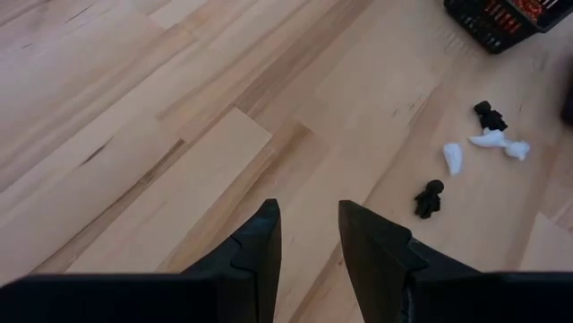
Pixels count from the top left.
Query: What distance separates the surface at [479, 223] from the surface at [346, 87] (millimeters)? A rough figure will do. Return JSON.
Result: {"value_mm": 170}
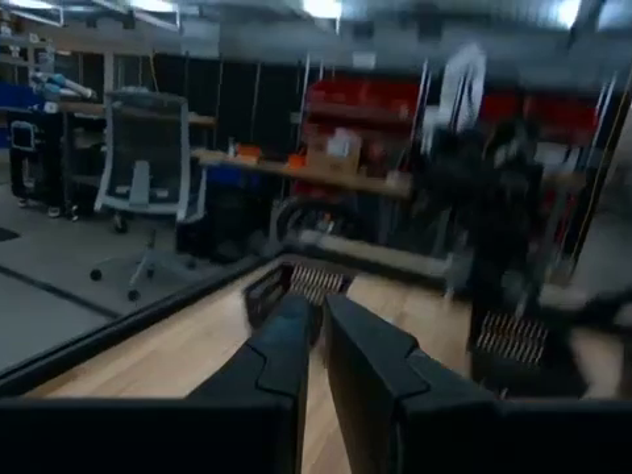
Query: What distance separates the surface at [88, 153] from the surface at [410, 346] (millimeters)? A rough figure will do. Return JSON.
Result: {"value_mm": 2884}
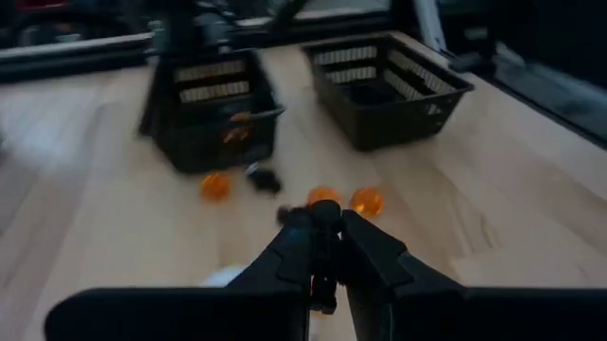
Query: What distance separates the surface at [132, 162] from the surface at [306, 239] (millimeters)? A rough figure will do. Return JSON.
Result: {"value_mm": 269}
